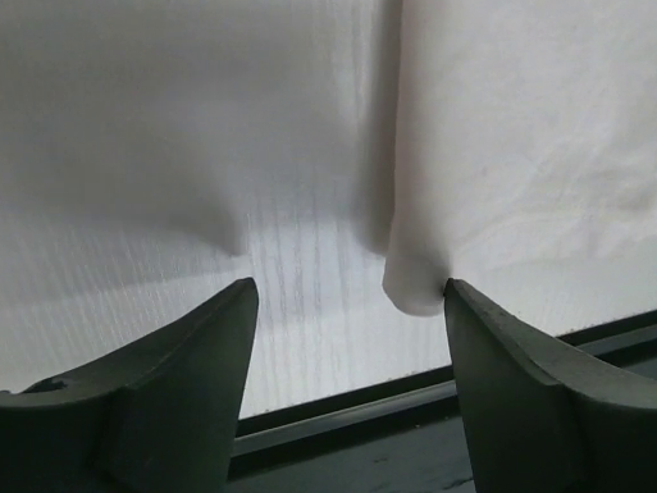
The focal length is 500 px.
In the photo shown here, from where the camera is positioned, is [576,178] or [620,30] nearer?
[620,30]

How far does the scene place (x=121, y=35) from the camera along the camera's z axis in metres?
0.11

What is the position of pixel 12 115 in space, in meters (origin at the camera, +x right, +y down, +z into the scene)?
(-0.069, -0.029, 0.112)

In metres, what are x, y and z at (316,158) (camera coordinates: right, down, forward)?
(-0.003, -0.024, 0.139)

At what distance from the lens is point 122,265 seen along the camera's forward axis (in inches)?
5.56

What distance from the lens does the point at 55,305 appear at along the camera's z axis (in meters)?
0.14

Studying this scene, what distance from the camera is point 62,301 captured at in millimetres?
142

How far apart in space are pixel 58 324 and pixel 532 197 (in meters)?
0.15

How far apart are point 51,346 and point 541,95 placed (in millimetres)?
163

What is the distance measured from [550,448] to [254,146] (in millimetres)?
96

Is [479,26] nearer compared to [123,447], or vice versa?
[123,447]

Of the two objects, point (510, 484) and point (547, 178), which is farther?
point (547, 178)

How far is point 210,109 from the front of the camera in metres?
0.12

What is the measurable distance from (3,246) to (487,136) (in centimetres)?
13.6

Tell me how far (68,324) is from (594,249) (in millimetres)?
192

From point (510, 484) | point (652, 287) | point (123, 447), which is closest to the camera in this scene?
point (123, 447)

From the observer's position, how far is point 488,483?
106mm

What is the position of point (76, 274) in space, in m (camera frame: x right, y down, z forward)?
(-0.068, 0.008, 0.139)

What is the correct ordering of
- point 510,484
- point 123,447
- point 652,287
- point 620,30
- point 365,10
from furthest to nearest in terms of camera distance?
point 652,287, point 620,30, point 365,10, point 510,484, point 123,447

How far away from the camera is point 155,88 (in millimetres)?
116

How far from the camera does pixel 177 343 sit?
0.316ft

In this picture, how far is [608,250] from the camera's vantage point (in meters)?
0.20

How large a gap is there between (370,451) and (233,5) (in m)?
0.20
